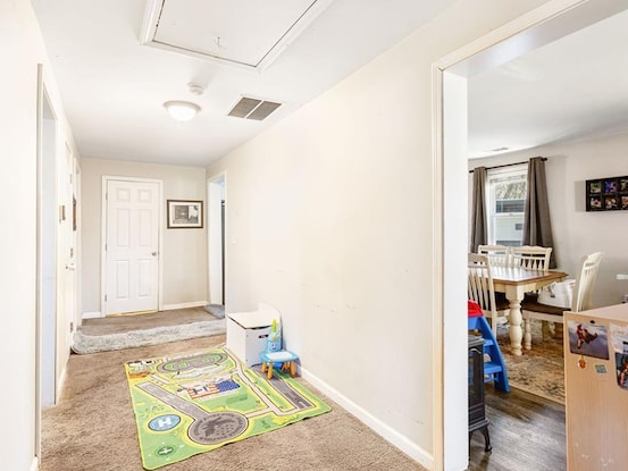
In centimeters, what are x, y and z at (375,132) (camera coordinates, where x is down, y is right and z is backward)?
(-63, 37, -221)

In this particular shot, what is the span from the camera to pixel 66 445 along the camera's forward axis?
6.81 ft

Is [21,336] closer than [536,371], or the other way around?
[21,336]

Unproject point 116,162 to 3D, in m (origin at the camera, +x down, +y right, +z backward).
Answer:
(-1.05, -2.86, -5.35)

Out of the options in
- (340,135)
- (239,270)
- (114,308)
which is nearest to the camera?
(340,135)

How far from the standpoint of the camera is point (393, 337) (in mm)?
2090

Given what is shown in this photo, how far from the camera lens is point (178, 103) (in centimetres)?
290

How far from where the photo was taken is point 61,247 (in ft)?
9.15

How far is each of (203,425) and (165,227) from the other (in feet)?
13.2

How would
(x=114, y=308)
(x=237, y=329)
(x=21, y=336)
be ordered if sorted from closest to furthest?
(x=21, y=336) < (x=237, y=329) < (x=114, y=308)

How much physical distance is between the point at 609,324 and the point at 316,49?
1.89 meters

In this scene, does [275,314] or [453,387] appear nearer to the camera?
[453,387]

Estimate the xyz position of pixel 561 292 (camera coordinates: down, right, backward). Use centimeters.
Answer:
(56, 244, -359)

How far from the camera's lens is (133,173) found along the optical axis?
5.48 meters

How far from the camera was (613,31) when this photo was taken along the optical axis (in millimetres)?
1999

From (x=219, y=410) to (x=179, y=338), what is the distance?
1870 millimetres

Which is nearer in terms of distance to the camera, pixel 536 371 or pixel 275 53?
pixel 275 53

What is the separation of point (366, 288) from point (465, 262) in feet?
2.17

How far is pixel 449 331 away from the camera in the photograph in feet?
5.84

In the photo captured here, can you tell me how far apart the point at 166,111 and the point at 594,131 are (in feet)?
14.6

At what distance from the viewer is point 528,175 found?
4832mm

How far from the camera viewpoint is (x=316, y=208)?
2.84m

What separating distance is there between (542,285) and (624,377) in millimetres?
2417
